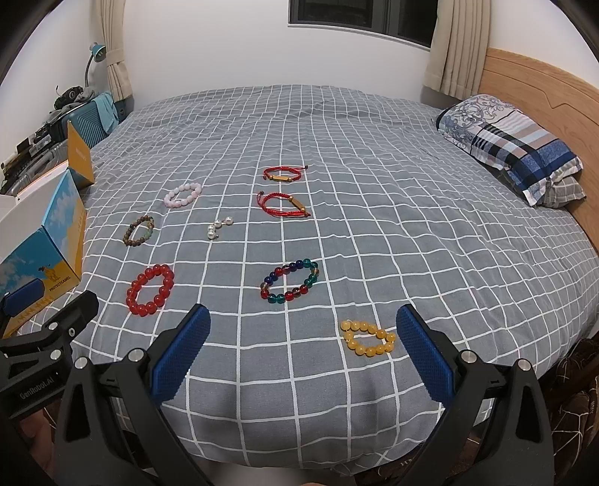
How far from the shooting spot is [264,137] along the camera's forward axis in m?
0.623

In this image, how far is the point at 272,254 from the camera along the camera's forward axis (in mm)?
291

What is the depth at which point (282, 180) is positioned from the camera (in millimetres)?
421

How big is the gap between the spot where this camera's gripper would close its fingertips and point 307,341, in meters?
0.097

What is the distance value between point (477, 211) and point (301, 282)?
1.284 feet

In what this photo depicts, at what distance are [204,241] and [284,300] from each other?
0.475ft

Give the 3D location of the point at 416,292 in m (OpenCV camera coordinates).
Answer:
(0.136, 0.060, 0.257)

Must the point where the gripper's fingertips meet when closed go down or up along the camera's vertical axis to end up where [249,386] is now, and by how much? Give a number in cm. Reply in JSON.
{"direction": "down", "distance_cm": 8.9}

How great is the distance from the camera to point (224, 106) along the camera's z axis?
0.851 meters

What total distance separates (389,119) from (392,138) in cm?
23.2

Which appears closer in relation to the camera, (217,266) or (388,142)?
(217,266)

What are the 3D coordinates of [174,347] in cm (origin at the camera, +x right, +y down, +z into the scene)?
(-5.0, 3.9, 7.1)

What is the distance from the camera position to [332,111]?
840mm

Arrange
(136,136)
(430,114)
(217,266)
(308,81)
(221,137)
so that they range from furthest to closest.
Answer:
(308,81) → (430,114) → (136,136) → (221,137) → (217,266)

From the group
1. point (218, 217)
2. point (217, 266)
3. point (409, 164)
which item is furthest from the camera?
point (409, 164)

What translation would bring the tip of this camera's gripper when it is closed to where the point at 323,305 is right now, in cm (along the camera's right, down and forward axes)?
(1.7, 2.9, 11.0)

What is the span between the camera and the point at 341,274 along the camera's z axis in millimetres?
273

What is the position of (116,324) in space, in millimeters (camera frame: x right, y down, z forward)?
(-225, 96, 191)

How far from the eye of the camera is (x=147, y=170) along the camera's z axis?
1.495 feet

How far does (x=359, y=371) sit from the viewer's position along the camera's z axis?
186 millimetres

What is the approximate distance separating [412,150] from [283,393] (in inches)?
28.28

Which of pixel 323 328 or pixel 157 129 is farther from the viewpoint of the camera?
pixel 157 129

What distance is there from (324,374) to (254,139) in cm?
62.7

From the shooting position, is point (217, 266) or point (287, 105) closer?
point (217, 266)

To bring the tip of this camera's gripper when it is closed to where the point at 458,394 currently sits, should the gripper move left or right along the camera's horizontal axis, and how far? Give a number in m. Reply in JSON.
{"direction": "right", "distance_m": 0.044}

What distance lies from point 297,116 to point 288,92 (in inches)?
9.90

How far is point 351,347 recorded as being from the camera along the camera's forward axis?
0.668 ft
